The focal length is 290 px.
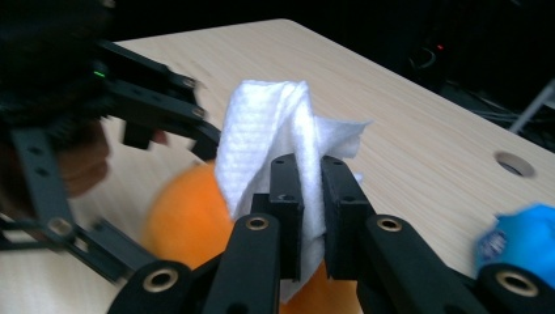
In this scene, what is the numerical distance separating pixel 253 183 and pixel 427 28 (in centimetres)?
183.8

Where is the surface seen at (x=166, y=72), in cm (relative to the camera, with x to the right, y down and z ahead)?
(-6.4, -4.9, 16.5)

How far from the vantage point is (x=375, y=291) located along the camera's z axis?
0.063 m

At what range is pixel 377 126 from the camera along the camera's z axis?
1.302ft

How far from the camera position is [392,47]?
1.521 metres

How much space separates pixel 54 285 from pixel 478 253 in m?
0.333

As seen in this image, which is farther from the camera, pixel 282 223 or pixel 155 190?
pixel 155 190

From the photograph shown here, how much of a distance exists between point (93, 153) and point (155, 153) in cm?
14.2

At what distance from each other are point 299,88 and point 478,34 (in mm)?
1644

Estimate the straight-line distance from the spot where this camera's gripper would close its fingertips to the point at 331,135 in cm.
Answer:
2.1

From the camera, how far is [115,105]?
0.479 feet

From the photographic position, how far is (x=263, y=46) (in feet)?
1.815

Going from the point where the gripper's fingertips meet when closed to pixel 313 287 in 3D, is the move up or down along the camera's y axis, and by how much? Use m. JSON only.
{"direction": "down", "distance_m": 0.035}

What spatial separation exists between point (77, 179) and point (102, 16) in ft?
0.309

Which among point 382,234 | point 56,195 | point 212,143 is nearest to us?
point 382,234

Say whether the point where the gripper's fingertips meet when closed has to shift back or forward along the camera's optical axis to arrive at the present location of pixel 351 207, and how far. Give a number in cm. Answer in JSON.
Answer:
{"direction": "back", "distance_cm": 4.0}

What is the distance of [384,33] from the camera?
150.1 cm

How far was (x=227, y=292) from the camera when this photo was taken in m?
0.047

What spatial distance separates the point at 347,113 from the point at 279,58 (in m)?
0.189

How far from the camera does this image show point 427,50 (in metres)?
1.772

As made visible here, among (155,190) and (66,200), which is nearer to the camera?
(66,200)

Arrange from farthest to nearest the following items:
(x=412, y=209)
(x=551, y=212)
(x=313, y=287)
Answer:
(x=412, y=209) → (x=551, y=212) → (x=313, y=287)

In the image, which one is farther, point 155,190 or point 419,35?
point 419,35

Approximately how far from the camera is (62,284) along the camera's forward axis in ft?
0.648

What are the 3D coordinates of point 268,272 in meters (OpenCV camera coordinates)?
(-0.001, 0.021, 0.051)

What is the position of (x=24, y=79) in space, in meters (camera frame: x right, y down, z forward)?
(-0.105, -0.032, 0.118)

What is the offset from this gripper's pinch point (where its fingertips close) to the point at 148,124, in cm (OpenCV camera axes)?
(-8.0, -2.4, 4.5)
